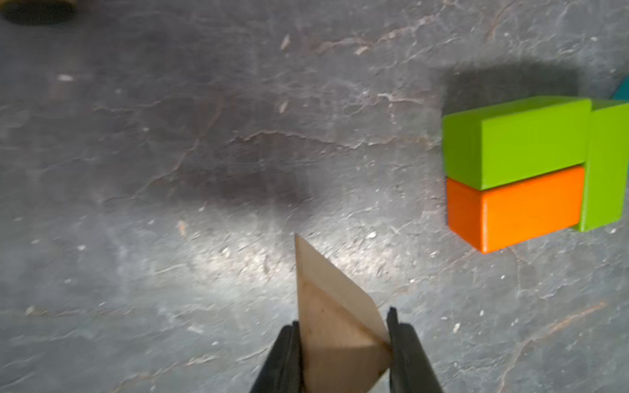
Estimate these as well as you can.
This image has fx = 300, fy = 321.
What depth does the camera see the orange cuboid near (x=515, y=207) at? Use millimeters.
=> 136 mm
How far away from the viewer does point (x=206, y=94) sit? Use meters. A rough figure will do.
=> 0.13 m
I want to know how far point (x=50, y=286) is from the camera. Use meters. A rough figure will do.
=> 0.14 m
